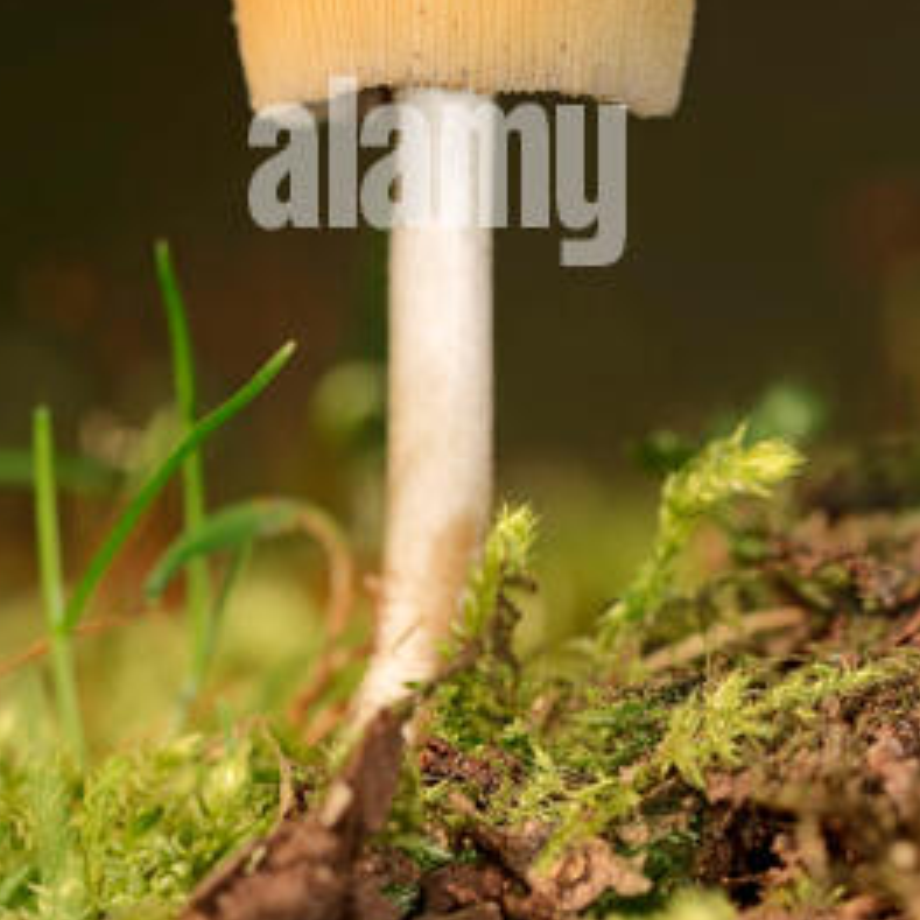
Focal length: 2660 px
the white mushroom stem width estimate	6 millimetres
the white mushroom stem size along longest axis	39 millimetres
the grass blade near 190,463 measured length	28 millimetres
